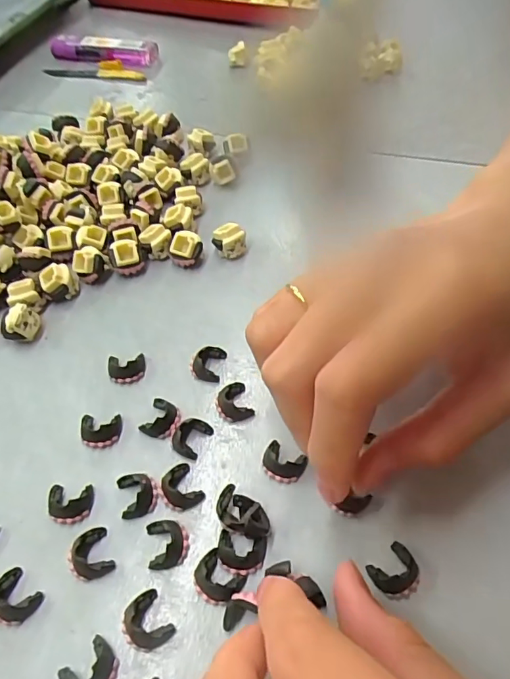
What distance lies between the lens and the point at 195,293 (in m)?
0.241

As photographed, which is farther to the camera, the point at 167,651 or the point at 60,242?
the point at 60,242

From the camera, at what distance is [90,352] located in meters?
0.221

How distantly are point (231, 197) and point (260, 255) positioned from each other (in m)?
0.050

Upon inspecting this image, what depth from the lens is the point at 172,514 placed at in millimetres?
180

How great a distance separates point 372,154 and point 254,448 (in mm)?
197

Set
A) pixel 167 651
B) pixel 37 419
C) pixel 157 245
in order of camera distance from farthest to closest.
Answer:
pixel 157 245, pixel 37 419, pixel 167 651

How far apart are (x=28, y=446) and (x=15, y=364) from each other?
4.3cm

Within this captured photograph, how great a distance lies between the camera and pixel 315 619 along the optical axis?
0.111 meters

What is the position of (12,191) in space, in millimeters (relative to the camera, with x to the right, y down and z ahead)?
(-127, -77, 259)

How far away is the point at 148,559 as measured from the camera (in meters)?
0.172

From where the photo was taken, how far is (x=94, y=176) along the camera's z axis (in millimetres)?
280

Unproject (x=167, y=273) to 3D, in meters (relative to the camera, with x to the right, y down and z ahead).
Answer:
(-0.044, -0.033, 0.249)

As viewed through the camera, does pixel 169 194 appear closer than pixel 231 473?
No

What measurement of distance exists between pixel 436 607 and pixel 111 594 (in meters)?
0.107

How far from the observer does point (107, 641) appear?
0.516 feet

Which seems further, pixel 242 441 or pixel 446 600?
pixel 242 441

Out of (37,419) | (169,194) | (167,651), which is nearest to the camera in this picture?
(167,651)

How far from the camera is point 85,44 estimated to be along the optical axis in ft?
1.228

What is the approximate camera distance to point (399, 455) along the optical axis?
0.154 metres

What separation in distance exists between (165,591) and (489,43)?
406 mm

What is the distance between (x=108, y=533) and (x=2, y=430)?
0.065 metres

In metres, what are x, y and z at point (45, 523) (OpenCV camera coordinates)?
(-0.076, 0.067, 0.180)
